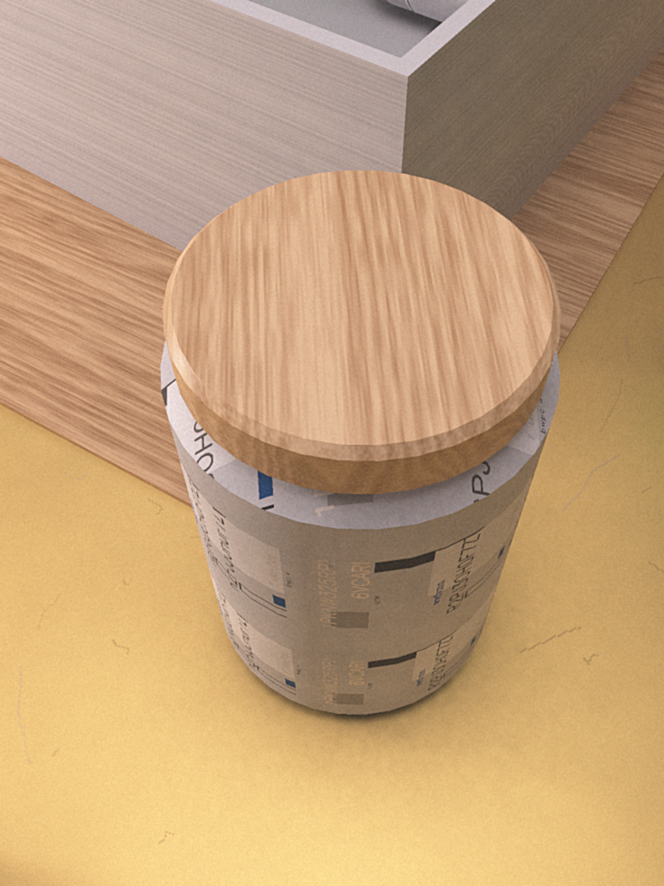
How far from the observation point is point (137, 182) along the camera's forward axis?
0.360 metres

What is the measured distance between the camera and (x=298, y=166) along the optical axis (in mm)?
295

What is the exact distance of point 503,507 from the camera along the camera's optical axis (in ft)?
0.591

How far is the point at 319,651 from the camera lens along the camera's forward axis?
0.217 metres

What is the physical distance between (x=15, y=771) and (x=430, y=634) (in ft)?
0.433

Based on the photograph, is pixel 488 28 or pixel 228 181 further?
pixel 228 181

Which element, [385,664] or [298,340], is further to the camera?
[385,664]

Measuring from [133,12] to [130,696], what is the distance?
0.224 meters

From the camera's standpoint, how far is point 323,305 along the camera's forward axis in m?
0.170

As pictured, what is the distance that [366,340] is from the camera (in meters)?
0.165

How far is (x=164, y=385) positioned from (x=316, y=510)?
0.150 ft

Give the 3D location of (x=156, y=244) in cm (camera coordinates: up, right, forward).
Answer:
(8.7, -7.7, 37.9)

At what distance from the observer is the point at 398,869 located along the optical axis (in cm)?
23.7

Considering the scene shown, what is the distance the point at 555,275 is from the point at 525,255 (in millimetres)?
198

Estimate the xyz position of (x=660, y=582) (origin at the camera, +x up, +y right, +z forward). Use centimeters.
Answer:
(-4.6, 10.9, 28.6)

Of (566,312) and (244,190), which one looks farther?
(566,312)

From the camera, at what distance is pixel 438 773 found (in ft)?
0.825
